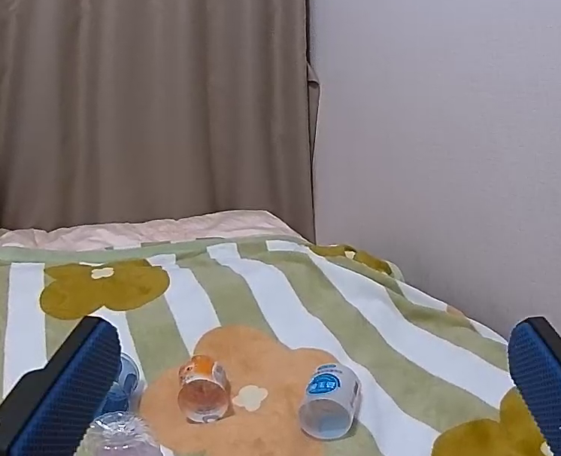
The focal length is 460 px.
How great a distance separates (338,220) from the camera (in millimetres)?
1247

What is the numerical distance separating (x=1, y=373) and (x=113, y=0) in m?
0.906

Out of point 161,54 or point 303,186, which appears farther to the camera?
point 303,186

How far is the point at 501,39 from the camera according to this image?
644 mm

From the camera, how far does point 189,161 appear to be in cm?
123.4

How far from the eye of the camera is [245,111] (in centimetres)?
122.8

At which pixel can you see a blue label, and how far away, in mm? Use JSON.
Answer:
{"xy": [324, 384], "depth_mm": 468}

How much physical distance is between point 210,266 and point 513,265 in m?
0.519

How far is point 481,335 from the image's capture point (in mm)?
613

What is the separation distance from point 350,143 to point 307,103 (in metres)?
0.219

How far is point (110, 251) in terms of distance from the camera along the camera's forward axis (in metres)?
0.908

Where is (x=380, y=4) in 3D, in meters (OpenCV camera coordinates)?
(0.217, -0.489, 0.915)

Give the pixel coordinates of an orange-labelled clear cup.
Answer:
(203,387)

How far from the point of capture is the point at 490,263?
2.504 ft

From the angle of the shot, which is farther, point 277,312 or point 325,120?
point 325,120

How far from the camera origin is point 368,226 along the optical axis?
112.0 centimetres

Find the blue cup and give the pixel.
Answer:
[122,381]

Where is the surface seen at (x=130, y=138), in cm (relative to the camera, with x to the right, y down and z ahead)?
(-40.3, -23.1, 117.7)

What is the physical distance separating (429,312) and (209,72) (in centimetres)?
86.1

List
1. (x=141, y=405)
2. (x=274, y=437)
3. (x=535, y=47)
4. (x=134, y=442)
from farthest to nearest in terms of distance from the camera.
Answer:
(x=535, y=47) > (x=141, y=405) > (x=274, y=437) > (x=134, y=442)
